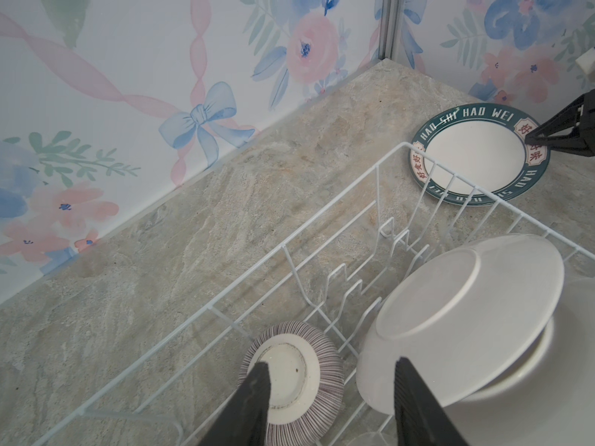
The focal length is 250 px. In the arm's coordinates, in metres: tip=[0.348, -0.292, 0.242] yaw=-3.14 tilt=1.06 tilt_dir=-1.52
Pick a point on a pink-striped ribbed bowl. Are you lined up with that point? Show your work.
Pink-striped ribbed bowl: pixel (304, 373)
Where the gripper would land if it went straight down: (340, 398)
Offset right in the picture ≈ -0.033 m
Offset up in the picture ≈ 0.018 m
Picture right, in the arm's axes = (cos(yaw), sin(yaw)) = (cos(-3.14), sin(-3.14)) = (-1.000, -0.002)
Picture up, in the arm's axes = (-sin(yaw), cos(yaw)) = (0.002, -1.000)
Move = offset right × picture right + offset up × picture up = -0.033 × (-1.000, -0.002) + 0.018 × (0.002, -1.000) = (0.033, -0.018) m
Goal = tip + move = (0.348, -0.292) + (0.033, -0.018) = (0.381, -0.310) m
Distance to move = √(0.033² + (-0.018)²) = 0.038 m
Lined up (within 0.02 m)? 0.038 ≥ 0.02, so no
